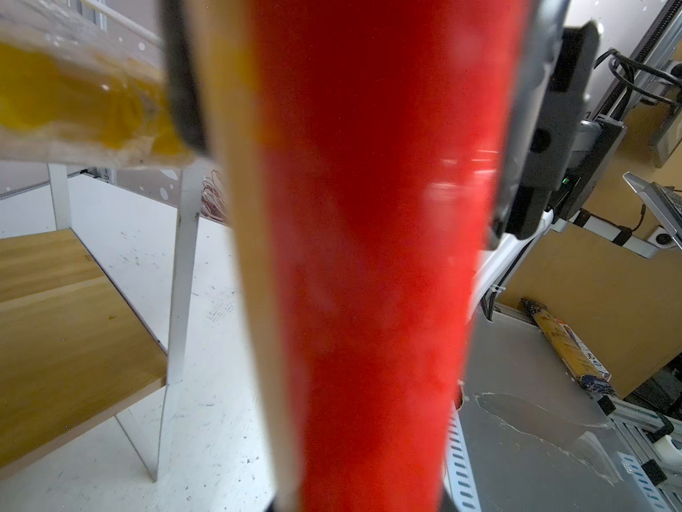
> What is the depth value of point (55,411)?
Roughly 0.187 m from the viewpoint.
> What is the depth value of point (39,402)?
Roughly 0.188 m from the viewpoint.
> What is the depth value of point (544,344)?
Roughly 0.723 m from the viewpoint.
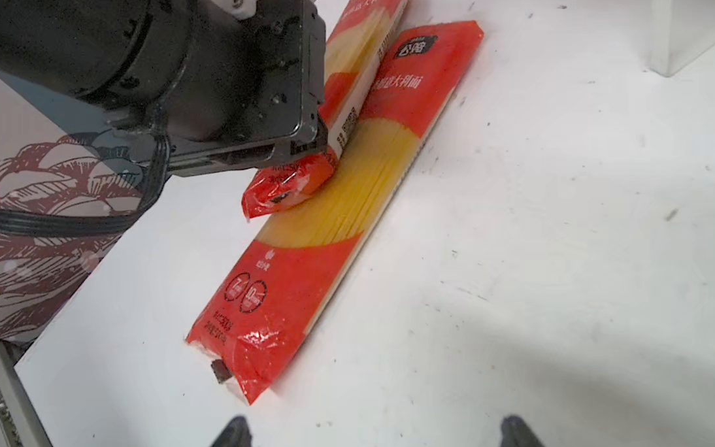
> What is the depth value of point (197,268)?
Roughly 0.369 m from the viewpoint.
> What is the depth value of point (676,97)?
Roughly 0.245 m from the viewpoint.
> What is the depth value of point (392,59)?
Roughly 0.349 m from the viewpoint.
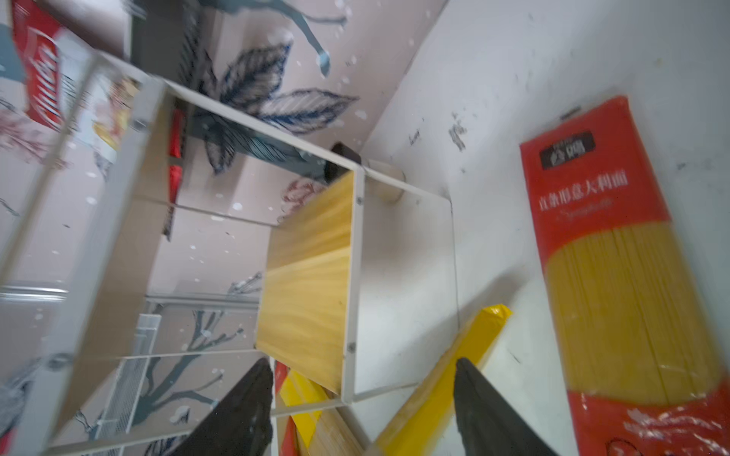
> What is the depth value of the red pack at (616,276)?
Roughly 0.189 m from the viewpoint.
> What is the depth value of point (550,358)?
Roughly 0.232 m from the viewpoint.
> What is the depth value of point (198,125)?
Roughly 0.529 m from the viewpoint.
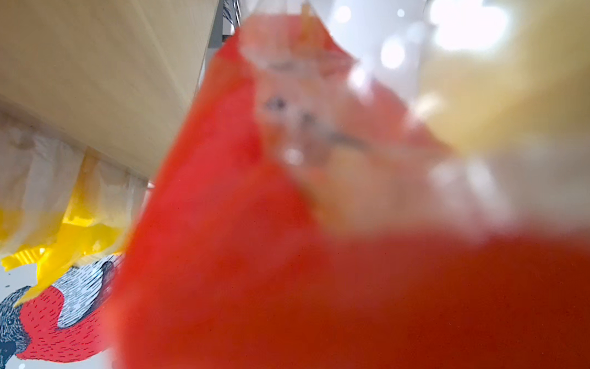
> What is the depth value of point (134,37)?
Roughly 0.143 m from the viewpoint.
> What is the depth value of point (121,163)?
Roughly 0.170 m from the viewpoint.
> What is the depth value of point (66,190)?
Roughly 0.142 m from the viewpoint.
